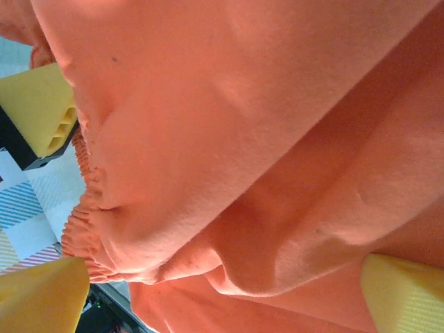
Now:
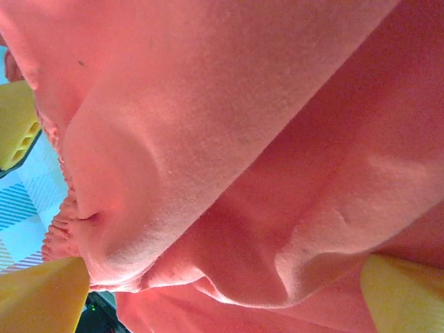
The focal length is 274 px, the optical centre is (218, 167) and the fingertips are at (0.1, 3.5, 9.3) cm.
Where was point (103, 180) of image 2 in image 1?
[133, 170]
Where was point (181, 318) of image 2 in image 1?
[194, 310]
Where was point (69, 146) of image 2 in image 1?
[100, 137]
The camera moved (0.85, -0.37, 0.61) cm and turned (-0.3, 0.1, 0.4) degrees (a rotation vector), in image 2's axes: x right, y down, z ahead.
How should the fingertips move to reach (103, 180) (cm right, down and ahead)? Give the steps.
Same point in image 1: (133, 170)
Lens distortion: small
With the camera's turn undone = (133, 170) rotated by (0.3, -0.1, -0.4) degrees = (132, 169)
Shift in x = 132 − 103 = 29 px
Pixels from centre = 132 − 218 = -86 px
Depth = (focal length × move right − pixels from centre × move ahead) ÷ shift = (274 × 0.85 − (-86) × 0.61) ÷ 29 = (232.9 − (-52.46)) ÷ 29 = 285.36 ÷ 29 = 9.8 cm
Right of the camera = (x − centre x) × depth ÷ focal length = (103 − 218) × 9.8 ÷ 274 = -4.1 cm
Down from the camera = (y − centre y) × depth ÷ focal length = (180 − 167) × 9.8 ÷ 274 = 0.5 cm
From the fingertips = (right, down, depth) − fingertips = (-4.1, 0.5, 9.8) − (0.1, 3.5, 9.3) = (-4.2, -3.0, 0.5) cm
Between the fingers? no
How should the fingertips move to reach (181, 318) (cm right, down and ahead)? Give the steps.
Same point in image 1: (194, 310)
Lens distortion: small
With the camera's turn undone = (194, 310) rotated by (0.3, -0.1, -0.4) degrees = (195, 308)
Shift in x = 195 − 181 = 14 px
Pixels from centre = 195 − 218 = -23 px
Depth = (focal length × move right − pixels from centre × move ahead) ÷ shift = (274 × 0.85 − (-23) × 0.61) ÷ 14 = (232.9 − (-14.03)) ÷ 14 = 246.93 ÷ 14 = 17.6 cm
Right of the camera = (x − centre x) × depth ÷ focal length = (181 − 218) × 17.6 ÷ 274 = -2.4 cm
Down from the camera = (y − centre y) × depth ÷ focal length = (318 − 167) × 17.6 ÷ 274 = 9.7 cm
From the fingertips = (right, down, depth) − fingertips = (-2.4, 9.7, 17.6) − (0.1, 3.5, 9.3) = (-2.5, 6.2, 8.3) cm
Between the fingers? no
